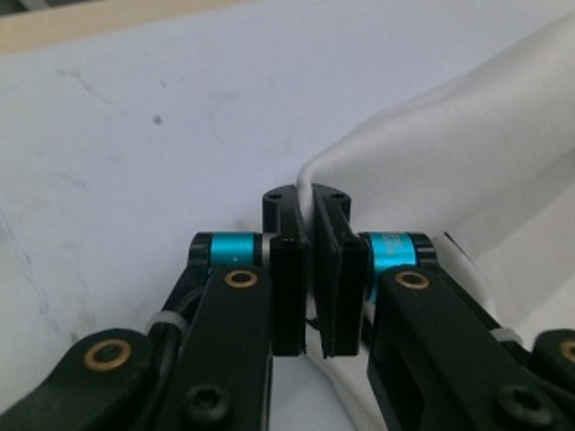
### How far does the surface at (216, 180) sit from the surface at (110, 230)?
[A] 33 millimeters
[B] 58 millimeters
[B] 58 millimeters

### What distance is the surface at (291, 410) from the camera at?
[A] 83 millimeters
[B] 146 millimeters
[B] 146 millimeters

### distance camera the surface at (117, 88)
[A] 228 millimeters
[B] 112 millimeters
[C] 55 millimeters
[A] 228 millimeters

### how far away is the surface at (216, 180) from the camera in this shot
[A] 202 millimeters
[B] 97 millimeters
[C] 420 millimeters
[A] 202 millimeters

### The surface at (414, 299) from the surface at (453, 31), distance?
[A] 363 millimeters
[B] 171 millimeters
[A] 363 millimeters

